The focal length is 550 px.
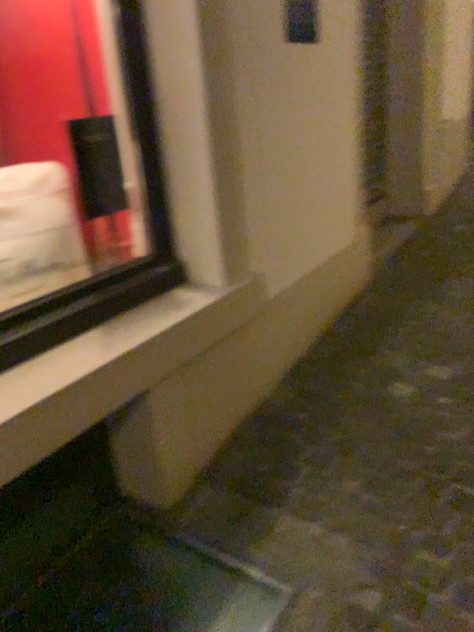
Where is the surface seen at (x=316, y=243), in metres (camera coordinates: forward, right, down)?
(2.73, 0.39, -0.36)

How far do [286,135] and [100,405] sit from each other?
139 cm

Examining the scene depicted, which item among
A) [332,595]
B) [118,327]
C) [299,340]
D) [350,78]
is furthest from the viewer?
[350,78]

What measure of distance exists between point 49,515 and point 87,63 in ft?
4.89

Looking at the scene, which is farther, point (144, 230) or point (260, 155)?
point (260, 155)

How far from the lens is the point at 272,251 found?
2.34 m

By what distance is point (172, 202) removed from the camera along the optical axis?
5.99 feet

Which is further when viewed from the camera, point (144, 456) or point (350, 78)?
point (350, 78)

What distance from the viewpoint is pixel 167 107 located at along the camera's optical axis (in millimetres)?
1716

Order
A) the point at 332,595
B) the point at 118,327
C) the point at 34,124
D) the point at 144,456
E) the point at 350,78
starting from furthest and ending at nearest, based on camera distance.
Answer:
the point at 350,78 > the point at 34,124 > the point at 144,456 > the point at 118,327 > the point at 332,595

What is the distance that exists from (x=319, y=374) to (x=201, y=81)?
4.18 ft

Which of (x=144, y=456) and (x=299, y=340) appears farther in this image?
(x=299, y=340)

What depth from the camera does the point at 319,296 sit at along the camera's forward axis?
282 centimetres

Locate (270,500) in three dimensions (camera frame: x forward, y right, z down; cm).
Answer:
(179, 11, 59)

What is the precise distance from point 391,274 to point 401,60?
1.57m

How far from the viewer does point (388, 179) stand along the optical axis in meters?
4.02

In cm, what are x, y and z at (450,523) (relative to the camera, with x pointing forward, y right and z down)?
(164, 63, 61)

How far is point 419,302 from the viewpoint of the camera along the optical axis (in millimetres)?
2899

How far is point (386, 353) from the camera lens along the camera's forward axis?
97.6 inches

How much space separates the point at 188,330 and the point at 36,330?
1.63ft

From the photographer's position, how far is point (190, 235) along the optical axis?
186cm

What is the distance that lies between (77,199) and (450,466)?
5.26 ft

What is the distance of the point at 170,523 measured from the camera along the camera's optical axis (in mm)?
1752
